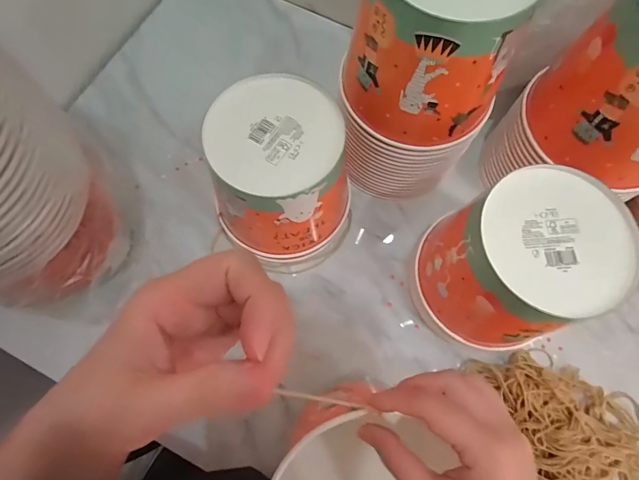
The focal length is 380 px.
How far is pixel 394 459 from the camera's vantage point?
0.246 meters

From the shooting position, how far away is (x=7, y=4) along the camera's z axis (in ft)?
1.177

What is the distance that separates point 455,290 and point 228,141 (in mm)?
253

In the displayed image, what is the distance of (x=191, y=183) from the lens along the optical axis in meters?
0.495

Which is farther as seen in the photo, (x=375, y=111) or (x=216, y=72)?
(x=216, y=72)

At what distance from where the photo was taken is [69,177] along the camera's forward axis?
1.036ft

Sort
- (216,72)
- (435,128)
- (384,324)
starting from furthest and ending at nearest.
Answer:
(216,72), (384,324), (435,128)

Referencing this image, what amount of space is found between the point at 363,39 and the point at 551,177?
19.9 cm

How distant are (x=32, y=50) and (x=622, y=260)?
59.0 cm

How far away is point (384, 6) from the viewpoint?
0.285 meters

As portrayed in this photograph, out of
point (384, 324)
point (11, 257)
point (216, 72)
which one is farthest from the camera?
point (216, 72)

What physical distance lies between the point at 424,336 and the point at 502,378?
8.9cm

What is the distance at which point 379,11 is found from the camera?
29.1cm

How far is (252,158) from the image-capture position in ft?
1.211

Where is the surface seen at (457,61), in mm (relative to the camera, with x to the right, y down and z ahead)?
(105, -135, 291)

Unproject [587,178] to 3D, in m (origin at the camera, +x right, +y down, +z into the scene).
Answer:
(0.229, -0.052, 0.329)

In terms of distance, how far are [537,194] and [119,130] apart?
1.552 ft

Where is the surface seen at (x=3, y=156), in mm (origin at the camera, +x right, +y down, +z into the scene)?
(-204, -54, 248)

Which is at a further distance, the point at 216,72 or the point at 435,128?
the point at 216,72

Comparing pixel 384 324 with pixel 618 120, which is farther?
pixel 384 324

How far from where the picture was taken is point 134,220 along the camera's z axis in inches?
18.43

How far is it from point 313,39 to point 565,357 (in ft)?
1.730

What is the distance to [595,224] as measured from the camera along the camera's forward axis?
1.049ft
